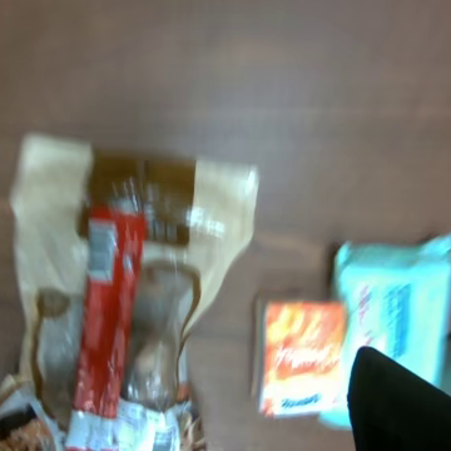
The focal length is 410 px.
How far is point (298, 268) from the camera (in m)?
0.283
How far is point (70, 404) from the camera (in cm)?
26.3
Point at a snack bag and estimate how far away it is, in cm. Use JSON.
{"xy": [393, 279], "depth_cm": 26.2}
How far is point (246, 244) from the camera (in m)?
0.280
